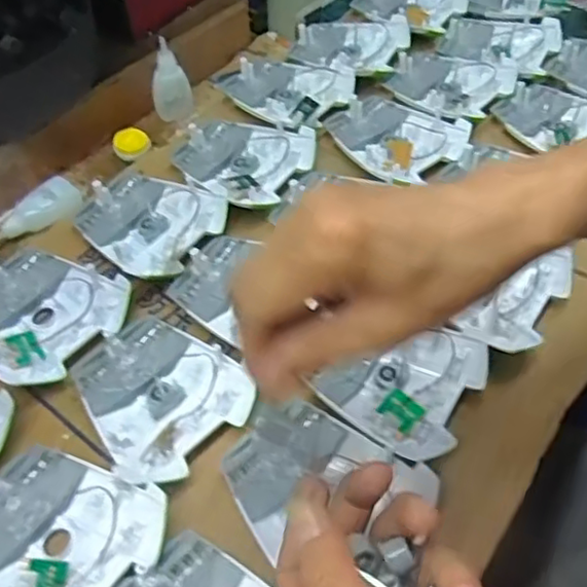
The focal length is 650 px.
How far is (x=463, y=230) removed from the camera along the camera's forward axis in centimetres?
26.0

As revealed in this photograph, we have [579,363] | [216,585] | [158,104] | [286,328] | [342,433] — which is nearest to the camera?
[286,328]

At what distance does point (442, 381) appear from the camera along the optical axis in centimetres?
42.3

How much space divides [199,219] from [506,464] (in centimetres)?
28.1

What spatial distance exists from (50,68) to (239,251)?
20.7 centimetres

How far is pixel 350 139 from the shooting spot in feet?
1.854

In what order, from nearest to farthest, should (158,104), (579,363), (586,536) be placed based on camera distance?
(579,363) → (586,536) → (158,104)

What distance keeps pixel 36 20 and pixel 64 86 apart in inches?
4.21

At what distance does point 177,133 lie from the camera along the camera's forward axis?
0.576 meters

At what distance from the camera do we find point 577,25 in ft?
2.249

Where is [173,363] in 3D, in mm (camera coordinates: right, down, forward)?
(-80, 46, 432)

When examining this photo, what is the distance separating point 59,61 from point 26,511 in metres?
0.338

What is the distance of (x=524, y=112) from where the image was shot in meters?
0.585

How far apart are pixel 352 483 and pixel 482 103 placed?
1.320 ft

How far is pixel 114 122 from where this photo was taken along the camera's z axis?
586 mm

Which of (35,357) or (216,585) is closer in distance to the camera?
(216,585)

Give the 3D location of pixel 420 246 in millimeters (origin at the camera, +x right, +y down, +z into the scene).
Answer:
(50, -19, 254)

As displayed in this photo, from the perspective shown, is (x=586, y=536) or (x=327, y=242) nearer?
(x=327, y=242)

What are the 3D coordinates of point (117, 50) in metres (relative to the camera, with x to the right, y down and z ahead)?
(-0.160, -0.221, 0.580)

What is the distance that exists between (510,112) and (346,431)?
349mm

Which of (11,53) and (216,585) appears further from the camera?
(11,53)

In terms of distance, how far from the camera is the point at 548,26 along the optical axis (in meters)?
0.644

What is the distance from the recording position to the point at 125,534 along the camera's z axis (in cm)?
36.4
